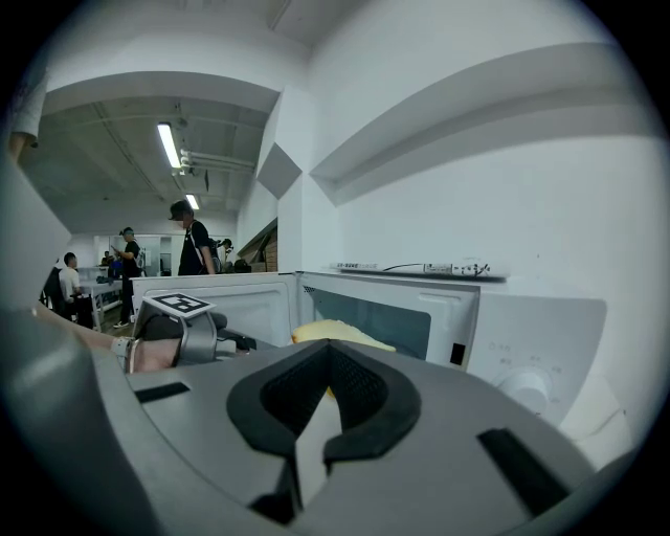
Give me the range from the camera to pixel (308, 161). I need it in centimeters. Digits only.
72.5

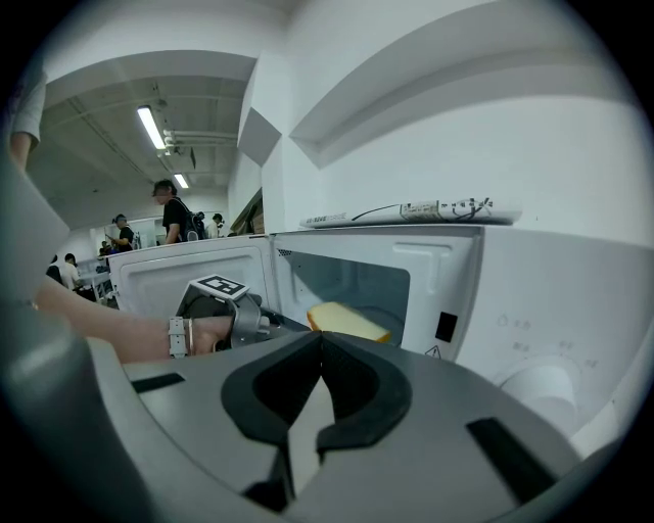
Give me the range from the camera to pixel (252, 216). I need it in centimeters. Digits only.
119.5

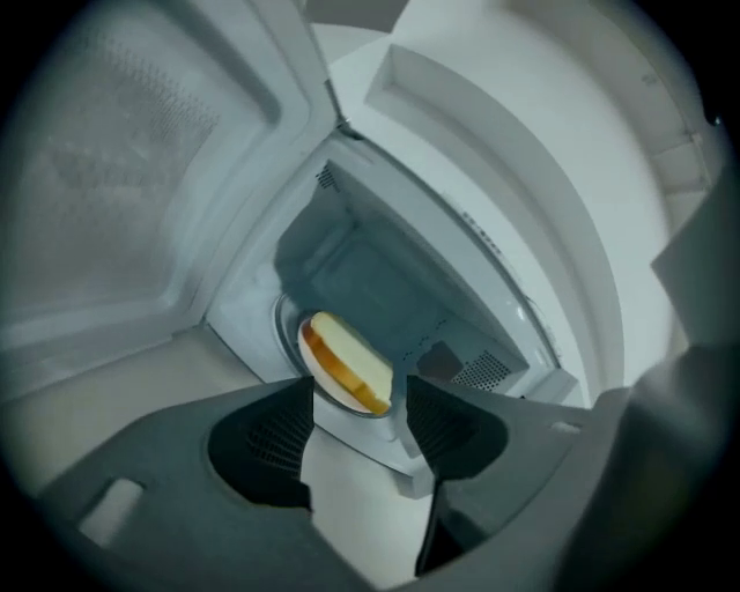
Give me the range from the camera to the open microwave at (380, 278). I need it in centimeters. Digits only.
39.9

